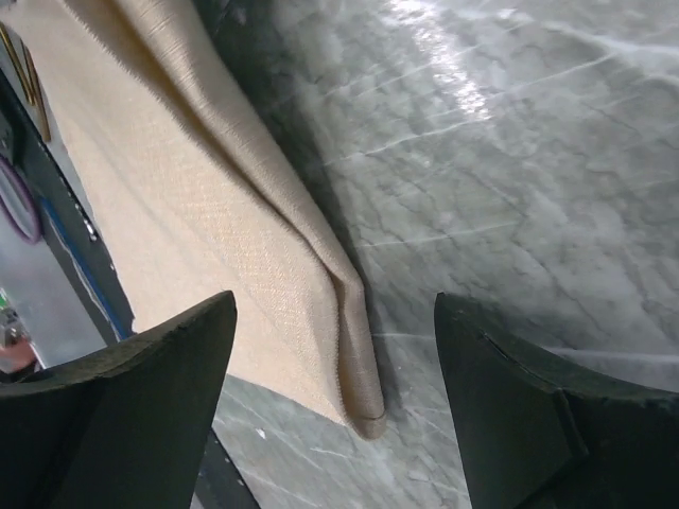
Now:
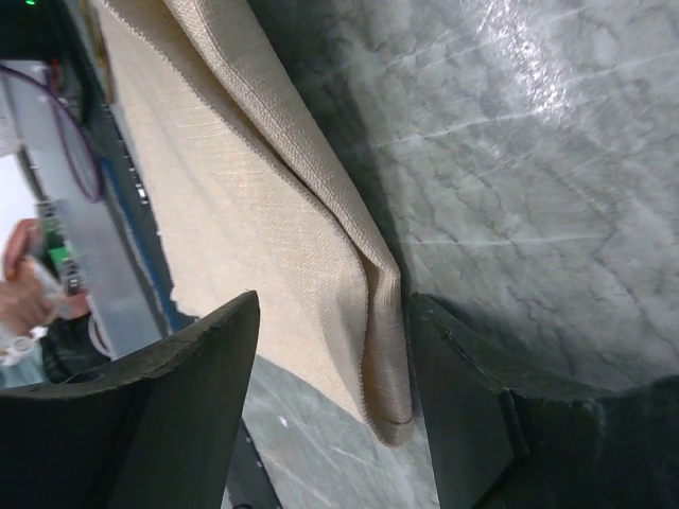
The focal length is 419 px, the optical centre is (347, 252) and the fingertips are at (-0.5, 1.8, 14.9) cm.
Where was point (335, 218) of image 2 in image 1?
[306, 241]
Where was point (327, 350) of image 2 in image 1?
[301, 362]
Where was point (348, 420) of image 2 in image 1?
[325, 420]
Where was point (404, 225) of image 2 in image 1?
[356, 231]
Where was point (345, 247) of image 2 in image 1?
[315, 266]
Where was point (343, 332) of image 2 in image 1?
[317, 343]
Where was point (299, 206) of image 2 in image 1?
[266, 232]
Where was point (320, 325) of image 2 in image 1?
[294, 339]
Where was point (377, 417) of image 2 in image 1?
[354, 416]
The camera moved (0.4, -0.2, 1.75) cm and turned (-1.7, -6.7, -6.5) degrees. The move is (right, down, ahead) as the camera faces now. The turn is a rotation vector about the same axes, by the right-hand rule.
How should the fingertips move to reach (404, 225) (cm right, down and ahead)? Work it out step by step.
Same point in image 1: (356, 231)
Lens distortion: small
With the camera's turn undone = (356, 231) rotated by (1.7, 6.7, 6.5) degrees = (408, 222)
Disparity in x = 408 - 404 = 4 px, too small to triangulate
Depth by eye ~ 14.5 cm
Right of the camera = (x - centre x) * depth / focal length = (404 - 347) * 14.5 / 419 = 2.0 cm
Down from the camera = (y - centre y) * depth / focal length = (225 - 252) * 14.5 / 419 = -0.9 cm
Offset = (right, down, depth) - fingertips = (2.0, -0.9, 14.5) - (-0.5, 1.8, 14.9) = (2.5, -2.7, -0.4) cm
Between the fingers? no
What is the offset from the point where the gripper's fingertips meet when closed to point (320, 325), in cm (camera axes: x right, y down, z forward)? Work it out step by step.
Same point in image 1: (294, 339)
Lens distortion: too large to triangulate
Depth by eye ~ 18.3 cm
Right of the camera = (x - centre x) * depth / focal length = (320 - 347) * 18.3 / 419 = -1.2 cm
Down from the camera = (y - centre y) * depth / focal length = (325 - 252) * 18.3 / 419 = 3.2 cm
Offset = (right, down, depth) - fingertips = (-1.2, 3.2, 18.3) - (-0.5, 1.8, 14.9) = (-0.7, 1.4, 3.4) cm
Between the fingers? no
